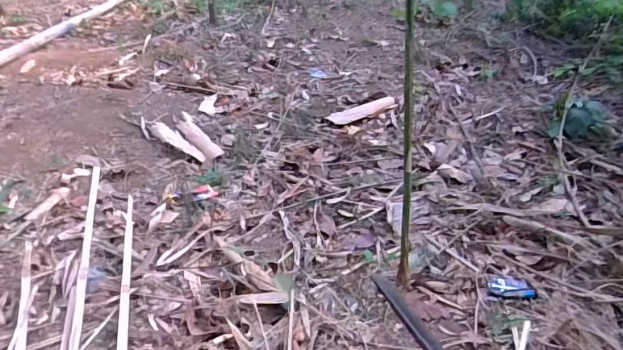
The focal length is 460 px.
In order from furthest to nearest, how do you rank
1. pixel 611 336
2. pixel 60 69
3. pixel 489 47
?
pixel 489 47
pixel 60 69
pixel 611 336

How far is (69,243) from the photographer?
43.63 inches

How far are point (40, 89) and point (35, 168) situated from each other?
0.720 meters

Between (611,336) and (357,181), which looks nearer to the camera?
(611,336)

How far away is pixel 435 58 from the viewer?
2.514m

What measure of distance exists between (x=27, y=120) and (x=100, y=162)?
0.456 m

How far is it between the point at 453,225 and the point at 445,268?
0.183 metres

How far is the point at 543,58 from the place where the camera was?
94.81 inches

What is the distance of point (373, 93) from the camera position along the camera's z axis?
6.274ft

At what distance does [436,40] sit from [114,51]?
1773mm

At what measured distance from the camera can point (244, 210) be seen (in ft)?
3.999

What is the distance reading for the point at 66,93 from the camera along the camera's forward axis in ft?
6.152

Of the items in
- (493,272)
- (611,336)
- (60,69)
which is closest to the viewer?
(611,336)

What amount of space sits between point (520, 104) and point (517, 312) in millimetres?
1223

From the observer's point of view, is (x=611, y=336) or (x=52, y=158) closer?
(x=611, y=336)

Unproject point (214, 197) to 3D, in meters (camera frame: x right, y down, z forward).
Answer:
(-0.265, 0.063, 1.263)

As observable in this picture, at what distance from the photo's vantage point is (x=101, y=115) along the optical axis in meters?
1.633

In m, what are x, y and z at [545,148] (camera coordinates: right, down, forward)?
(0.762, -0.085, 1.508)

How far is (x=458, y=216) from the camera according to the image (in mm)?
1210

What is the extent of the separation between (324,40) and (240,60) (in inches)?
23.19

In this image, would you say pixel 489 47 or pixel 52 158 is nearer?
pixel 52 158

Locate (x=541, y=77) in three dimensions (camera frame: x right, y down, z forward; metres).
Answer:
(1.091, -0.462, 2.203)

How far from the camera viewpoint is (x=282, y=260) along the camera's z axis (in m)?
1.047
